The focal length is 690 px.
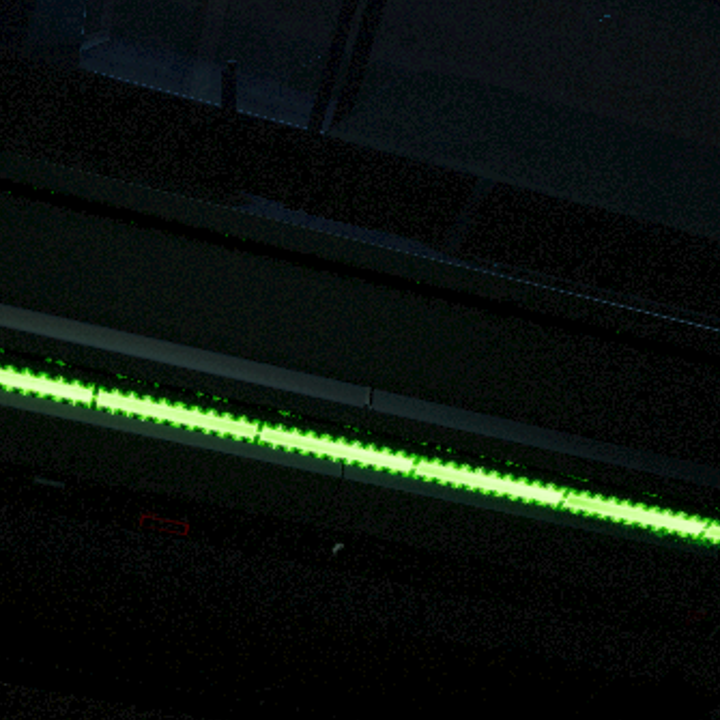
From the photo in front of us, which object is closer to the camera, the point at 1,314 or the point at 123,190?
the point at 123,190

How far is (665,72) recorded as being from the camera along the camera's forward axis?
8845 millimetres

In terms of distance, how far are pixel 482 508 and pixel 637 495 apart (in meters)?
0.51

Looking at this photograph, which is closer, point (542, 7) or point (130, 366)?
point (130, 366)

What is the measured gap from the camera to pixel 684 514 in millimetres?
2421

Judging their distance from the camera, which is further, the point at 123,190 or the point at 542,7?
the point at 542,7

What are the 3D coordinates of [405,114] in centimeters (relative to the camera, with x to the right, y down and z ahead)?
(11, -67, 195)

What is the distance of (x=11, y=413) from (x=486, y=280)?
55.2 inches

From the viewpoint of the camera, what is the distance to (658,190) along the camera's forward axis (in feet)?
7.12

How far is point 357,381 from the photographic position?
2.06 metres

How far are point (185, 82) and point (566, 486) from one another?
26.2 feet

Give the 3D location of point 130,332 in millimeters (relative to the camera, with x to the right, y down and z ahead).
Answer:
(-659, -81, 1876)

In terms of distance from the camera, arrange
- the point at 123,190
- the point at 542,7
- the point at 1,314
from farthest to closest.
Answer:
1. the point at 542,7
2. the point at 1,314
3. the point at 123,190

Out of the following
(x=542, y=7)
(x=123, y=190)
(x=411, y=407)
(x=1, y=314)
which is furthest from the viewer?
(x=542, y=7)

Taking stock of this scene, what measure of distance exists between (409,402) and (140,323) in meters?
0.82

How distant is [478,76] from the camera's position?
83.3 ft

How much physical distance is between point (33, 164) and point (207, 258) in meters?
0.50

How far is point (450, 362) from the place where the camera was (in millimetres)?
2081

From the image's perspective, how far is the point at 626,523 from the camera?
2406 millimetres

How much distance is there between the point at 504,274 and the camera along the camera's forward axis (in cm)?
196

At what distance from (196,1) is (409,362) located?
6.91 m

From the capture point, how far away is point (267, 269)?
1863 mm

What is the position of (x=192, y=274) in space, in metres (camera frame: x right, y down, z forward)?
(-0.46, -0.24, 1.83)
